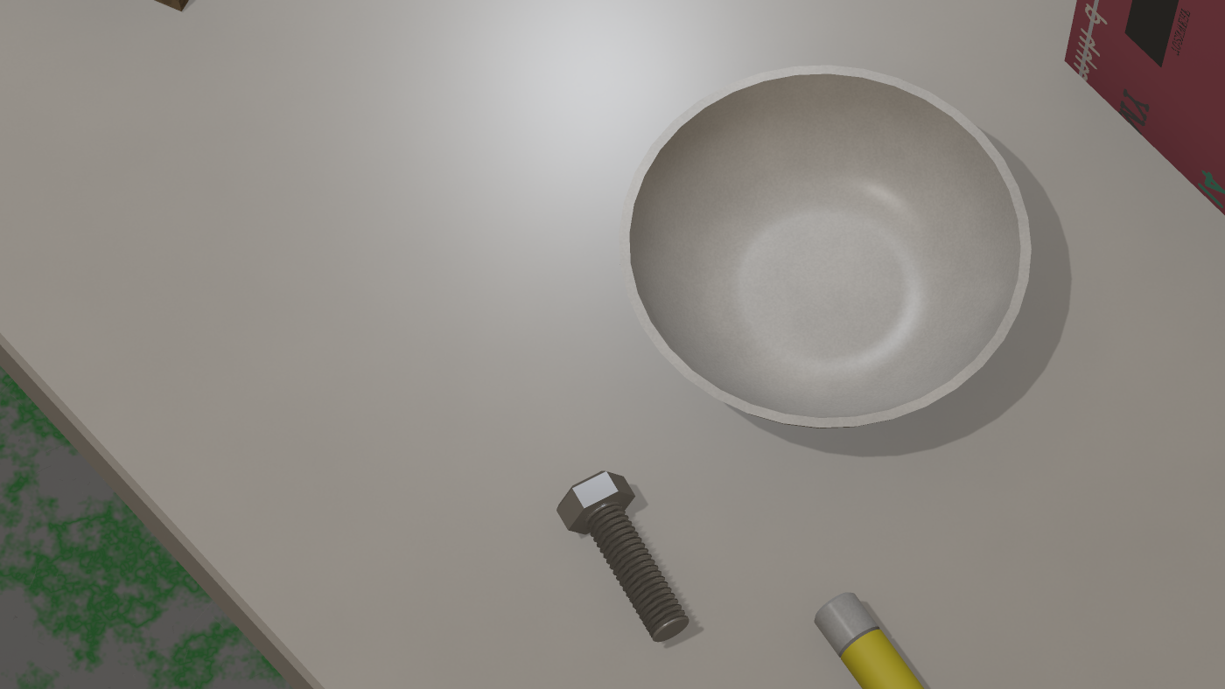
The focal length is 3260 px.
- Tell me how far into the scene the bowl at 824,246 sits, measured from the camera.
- Depth: 95.7 cm.
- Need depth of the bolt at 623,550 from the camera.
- The camera is 90.3 cm from the bolt at 623,550.
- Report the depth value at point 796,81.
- Roughly 95.4 cm.
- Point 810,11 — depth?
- I'd estimate 99.8 cm.
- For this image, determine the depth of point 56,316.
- I'd estimate 95.5 cm.
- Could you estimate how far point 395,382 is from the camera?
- Roughly 94.4 cm from the viewpoint.
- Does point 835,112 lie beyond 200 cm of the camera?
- No
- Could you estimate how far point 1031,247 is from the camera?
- That's 92.5 cm.
